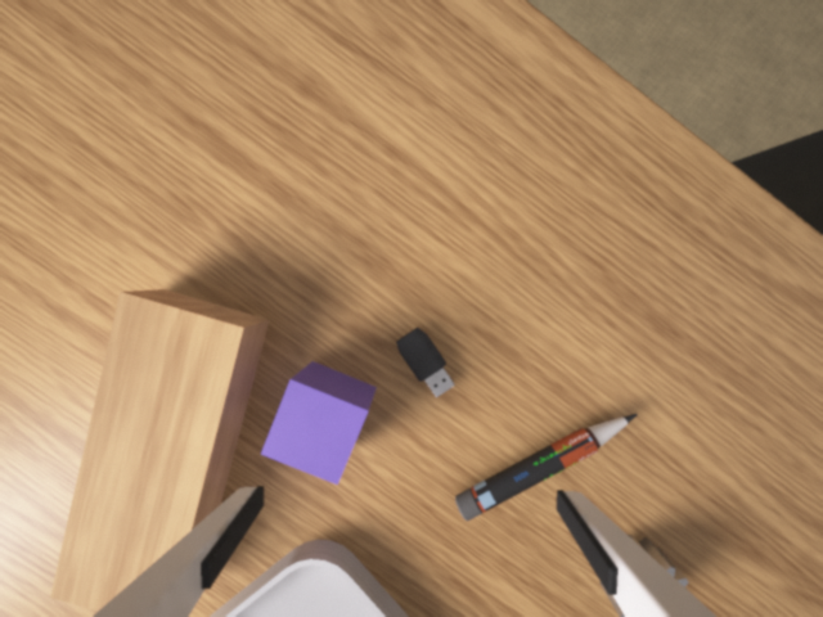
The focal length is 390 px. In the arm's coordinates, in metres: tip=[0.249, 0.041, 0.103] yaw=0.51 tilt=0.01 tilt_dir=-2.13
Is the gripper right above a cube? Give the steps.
Cube: pixel (319, 422)
Going straight down, the gripper lands at: (413, 379)
Error right in the picture ~ -0.043 m
Error up in the picture ~ -0.010 m
Picture right, in the arm's axes = (cos(yaw), sin(yaw)) = (cos(0.51), sin(0.51)) = (0.873, 0.488)
Picture up, in the arm's axes = (-sin(yaw), cos(yaw)) = (-0.488, 0.873)
Move = error right * picture right + error up * picture up = -0.043 * (0.873, 0.488) + (-0.010) * (-0.488, 0.873) = (-0.033, -0.030) m
Goal = tip + move = (0.249, 0.041) + (-0.033, -0.030) = (0.216, 0.011) m
Length of the move = sqrt((-0.033)**2 + (-0.030)**2) = 0.045 m
Lined up (within 0.02 m)? 0.045 >= 0.02, so no
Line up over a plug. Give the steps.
Plug: pixel (425, 360)
Going straight down, the gripper lands at: (413, 379)
Error right in the picture ~ 0.005 m
Error up in the picture ~ 0.013 m
Picture right, in the arm's axes = (cos(yaw), sin(yaw)) = (cos(0.51), sin(0.51)) = (0.873, 0.488)
Picture up, in the arm's axes = (-sin(yaw), cos(yaw)) = (-0.488, 0.873)
Move = error right * picture right + error up * picture up = 0.005 * (0.873, 0.488) + 0.013 * (-0.488, 0.873) = (-0.002, 0.014) m
Goal = tip + move = (0.249, 0.041) + (-0.002, 0.014) = (0.247, 0.055) m
Length of the move = sqrt((-0.002)**2 + 0.014**2) = 0.014 m
Already lined up (within 0.02 m)? 0.014 < 0.02, so yes
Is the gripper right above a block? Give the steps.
Block: pixel (156, 437)
Going straight down, the gripper lands at: (413, 379)
Error right in the picture ~ -0.124 m
Error up in the picture ~ -0.021 m
Picture right, in the arm's axes = (cos(yaw), sin(yaw)) = (cos(0.51), sin(0.51)) = (0.873, 0.488)
Picture up, in the arm's axes = (-sin(yaw), cos(yaw)) = (-0.488, 0.873)
Move = error right * picture right + error up * picture up = -0.124 * (0.873, 0.488) + (-0.021) * (-0.488, 0.873) = (-0.098, -0.079) m
Goal = tip + move = (0.249, 0.041) + (-0.098, -0.079) = (0.151, -0.038) m
Length of the move = sqrt((-0.098)**2 + (-0.079)**2) = 0.126 m
Lined up (within 0.02 m)? 0.126 >= 0.02, so no
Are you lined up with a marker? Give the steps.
Marker: pixel (536, 468)
Going straight down, the gripper lands at: (413, 379)
Error right in the picture ~ 0.065 m
Error up in the picture ~ -0.043 m
Picture right, in the arm's axes = (cos(yaw), sin(yaw)) = (cos(0.51), sin(0.51)) = (0.873, 0.488)
Picture up, in the arm's axes = (-sin(yaw), cos(yaw)) = (-0.488, 0.873)
Move = error right * picture right + error up * picture up = 0.065 * (0.873, 0.488) + (-0.043) * (-0.488, 0.873) = (0.078, -0.006) m
Goal = tip + move = (0.249, 0.041) + (0.078, -0.006) = (0.327, 0.035) m
Length of the move = sqrt(0.078**2 + (-0.006)**2) = 0.078 m
Lined up (within 0.02 m)? 0.078 >= 0.02, so no
